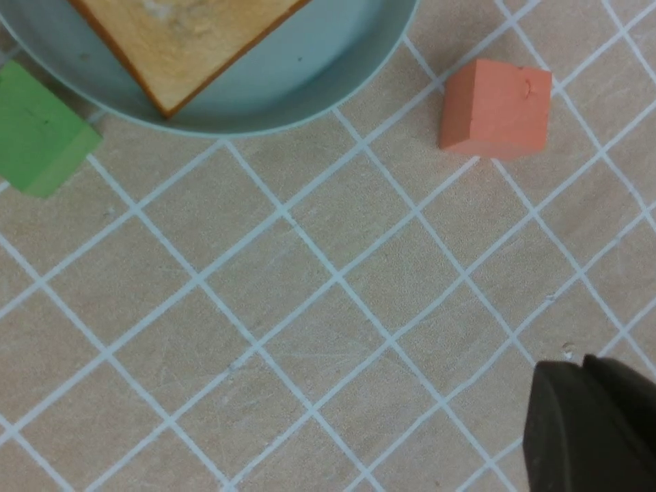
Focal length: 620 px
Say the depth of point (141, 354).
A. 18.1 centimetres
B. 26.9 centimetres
B.
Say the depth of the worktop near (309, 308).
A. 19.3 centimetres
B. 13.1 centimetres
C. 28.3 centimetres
C.
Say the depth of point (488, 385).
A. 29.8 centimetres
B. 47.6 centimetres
A.
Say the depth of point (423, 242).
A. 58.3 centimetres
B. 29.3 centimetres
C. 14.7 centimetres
B.
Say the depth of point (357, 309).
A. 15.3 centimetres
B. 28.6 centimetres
B.
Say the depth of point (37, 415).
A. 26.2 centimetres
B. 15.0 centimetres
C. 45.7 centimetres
A.
